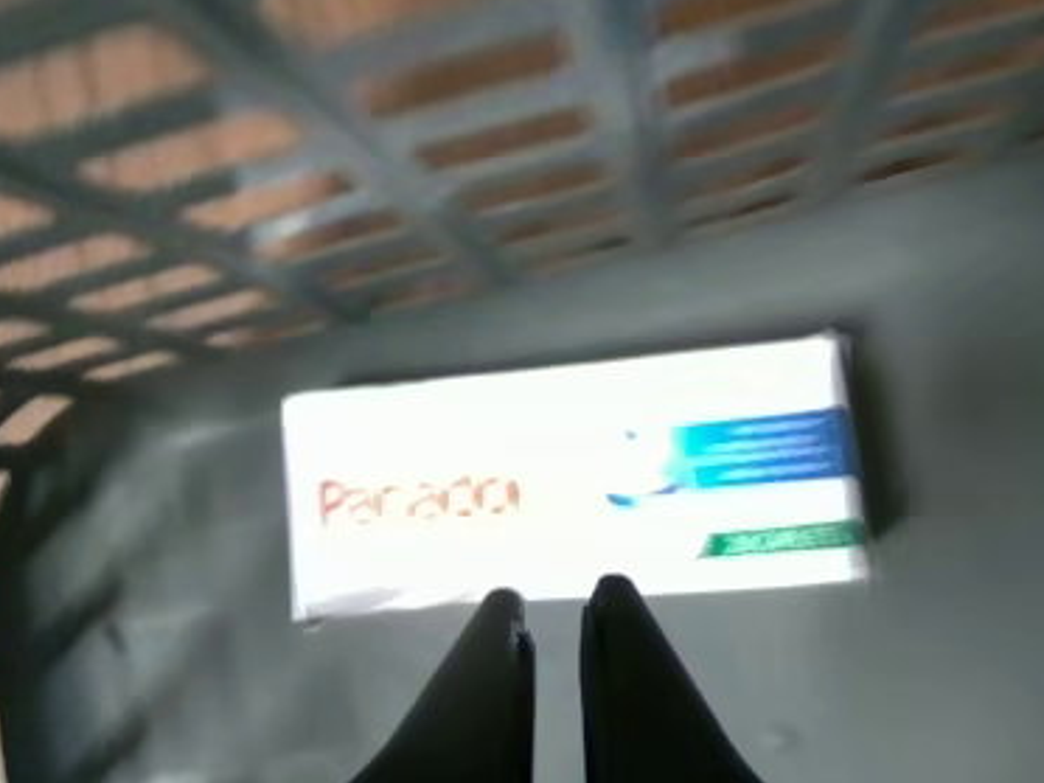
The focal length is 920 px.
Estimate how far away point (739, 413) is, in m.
0.188
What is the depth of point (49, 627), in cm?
22.6
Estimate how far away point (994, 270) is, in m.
0.204
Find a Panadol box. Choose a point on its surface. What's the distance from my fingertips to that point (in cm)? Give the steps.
Where the fingertips would meet: at (550, 627), depth ≈ 9.5 cm
Panadol box: at (652, 470), depth ≈ 19.0 cm
Forward = object depth - fingertip depth = 19.0 - 9.5 = 9.5 cm
Right of the fingertips ≈ 2.0 cm
Down from the fingertips ≈ 0.1 cm
Distance = √(forward² + right² + down²) = √(9.5² + 2.0² + 0.1²) = 9.7 cm
